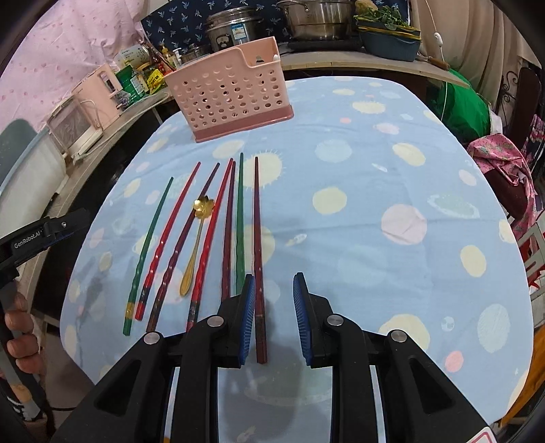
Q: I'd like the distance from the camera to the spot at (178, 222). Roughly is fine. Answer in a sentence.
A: The spot at (178, 222) sits about 24 centimeters away.
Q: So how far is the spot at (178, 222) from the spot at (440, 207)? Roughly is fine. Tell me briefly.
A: Looks like 30 centimeters.
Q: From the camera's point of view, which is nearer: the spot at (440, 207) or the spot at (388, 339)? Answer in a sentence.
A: I'd say the spot at (388, 339).
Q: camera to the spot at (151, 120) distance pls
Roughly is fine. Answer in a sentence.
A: I'd estimate 60 centimeters.
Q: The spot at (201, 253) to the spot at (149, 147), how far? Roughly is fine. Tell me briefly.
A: Approximately 39 centimeters.
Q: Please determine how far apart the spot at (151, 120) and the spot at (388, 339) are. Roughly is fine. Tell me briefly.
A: Best guess: 85 centimeters.
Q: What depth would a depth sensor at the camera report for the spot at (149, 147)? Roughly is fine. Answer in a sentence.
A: The spot at (149, 147) sits about 42 centimeters away.
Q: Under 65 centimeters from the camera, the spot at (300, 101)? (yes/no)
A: Yes
